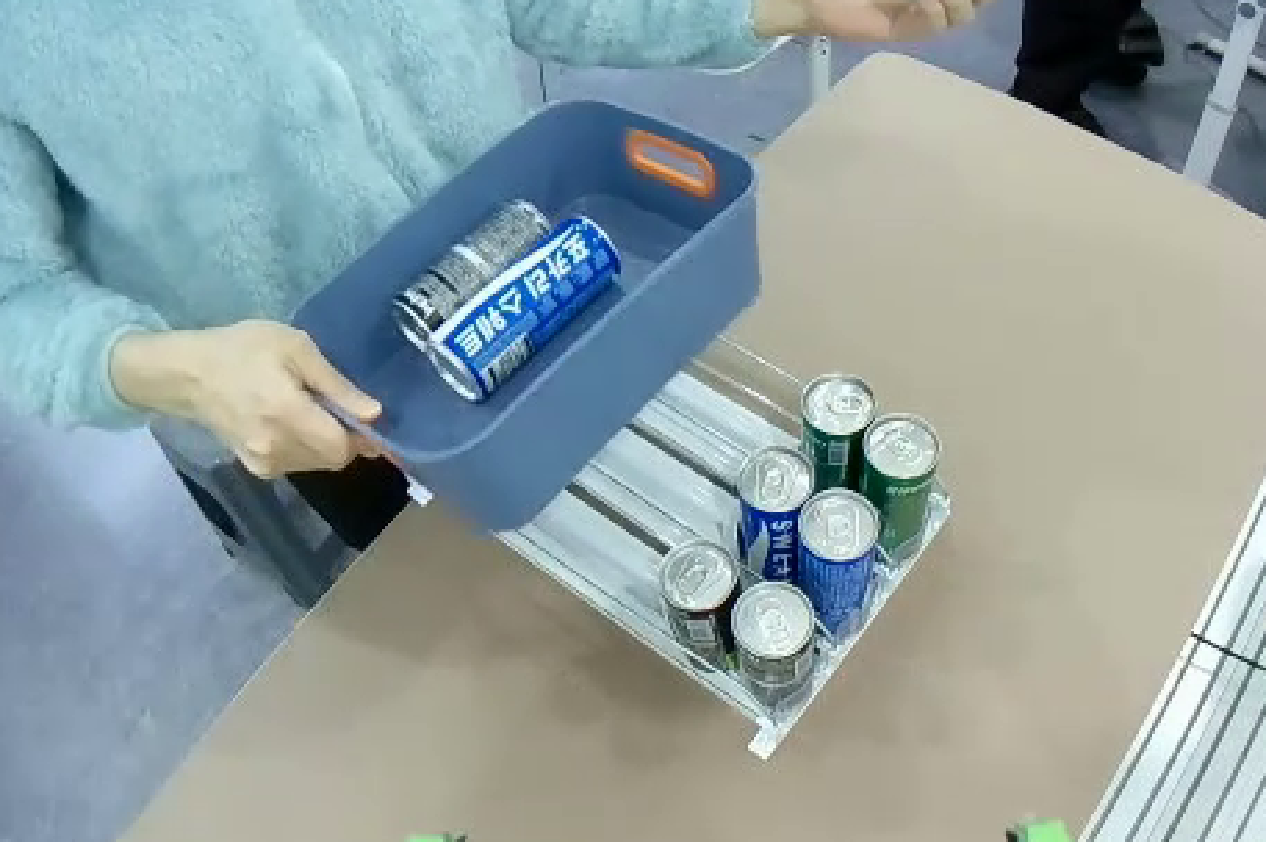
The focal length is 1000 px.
Edge to edge, how wide is the dark can @ (898, 452) in centimeters? 4.5 centimeters, roughly.
How far does the camera sit from the dark can @ (898, 452) in centimeters? Maybe 65.2 centimeters.
